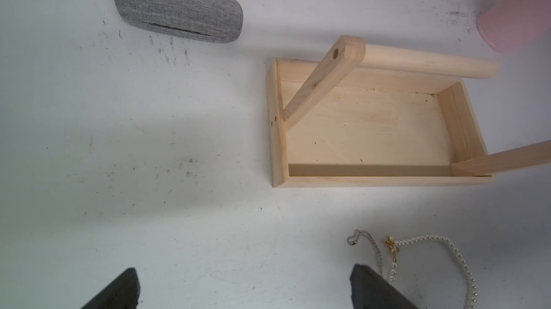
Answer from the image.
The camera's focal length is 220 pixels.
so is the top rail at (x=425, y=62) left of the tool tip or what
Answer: No
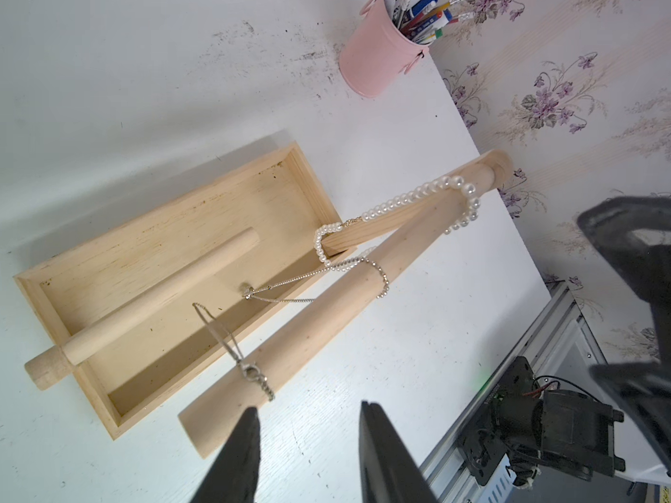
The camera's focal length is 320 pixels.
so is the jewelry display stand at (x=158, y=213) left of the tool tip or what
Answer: Yes
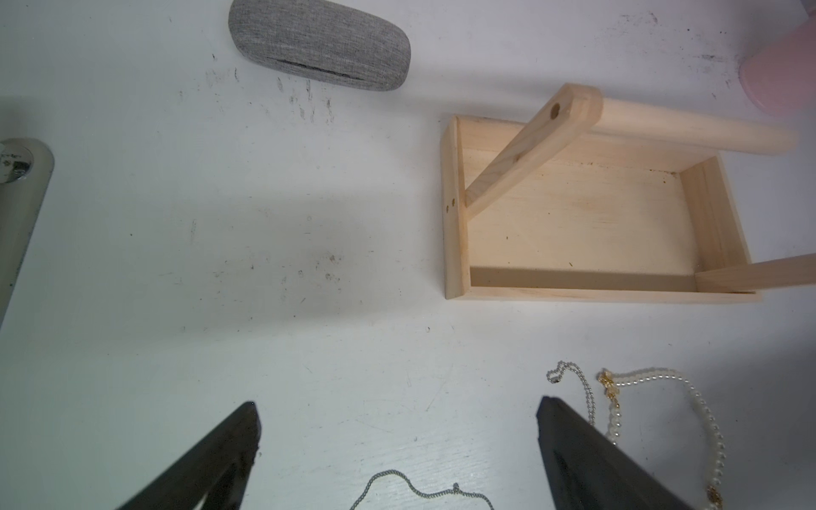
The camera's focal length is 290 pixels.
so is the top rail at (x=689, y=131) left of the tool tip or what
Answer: No
